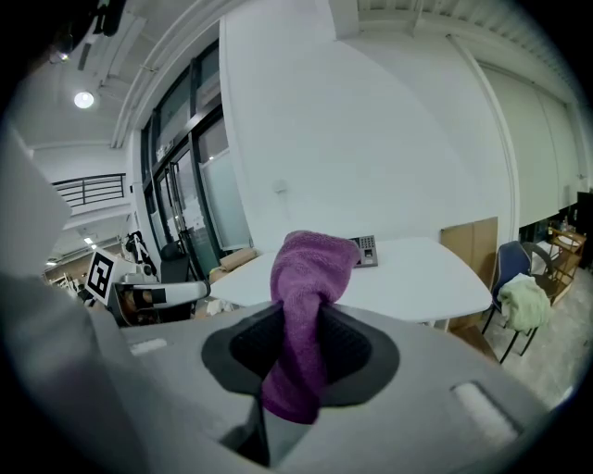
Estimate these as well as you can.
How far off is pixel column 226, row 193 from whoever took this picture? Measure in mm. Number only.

1491

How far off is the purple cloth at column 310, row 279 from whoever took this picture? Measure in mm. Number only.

102

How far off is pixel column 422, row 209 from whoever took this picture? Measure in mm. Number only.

724

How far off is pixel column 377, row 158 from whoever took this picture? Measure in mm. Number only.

740

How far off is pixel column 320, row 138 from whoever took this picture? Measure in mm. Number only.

807

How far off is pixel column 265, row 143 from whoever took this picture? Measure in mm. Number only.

916

